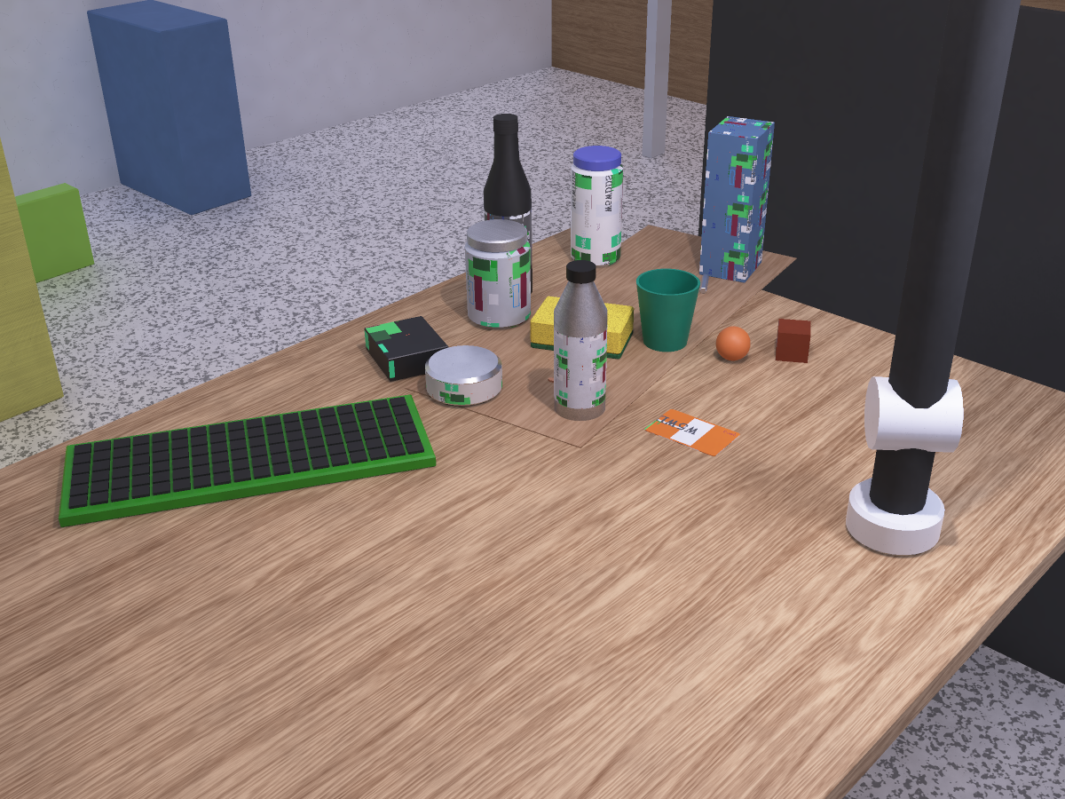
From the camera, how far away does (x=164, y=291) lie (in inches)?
122.95

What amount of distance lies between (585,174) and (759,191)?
22.5 cm

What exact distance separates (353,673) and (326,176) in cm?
315.2

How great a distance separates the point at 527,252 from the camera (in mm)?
1412

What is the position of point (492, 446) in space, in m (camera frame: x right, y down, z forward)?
(-0.042, 0.049, 1.215)

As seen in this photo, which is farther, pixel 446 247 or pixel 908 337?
pixel 446 247

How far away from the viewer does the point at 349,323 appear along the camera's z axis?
1.46 metres

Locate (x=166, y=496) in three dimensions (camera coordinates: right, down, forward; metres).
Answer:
(-0.348, 0.092, 1.120)

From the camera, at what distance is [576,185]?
1.55 m

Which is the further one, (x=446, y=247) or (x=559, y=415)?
(x=446, y=247)

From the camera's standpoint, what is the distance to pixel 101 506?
1107mm

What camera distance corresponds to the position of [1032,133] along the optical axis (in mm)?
1548

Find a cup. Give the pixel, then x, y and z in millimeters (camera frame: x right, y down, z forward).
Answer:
(666, 309), at (154, -103, 1350)

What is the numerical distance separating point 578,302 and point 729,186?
1.326 feet

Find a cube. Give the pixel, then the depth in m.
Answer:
[792, 340], 1.351 m

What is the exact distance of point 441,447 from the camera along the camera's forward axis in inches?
47.82

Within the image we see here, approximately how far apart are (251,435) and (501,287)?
364mm

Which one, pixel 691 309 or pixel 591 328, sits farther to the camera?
pixel 691 309

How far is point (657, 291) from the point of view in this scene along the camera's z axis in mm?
1408
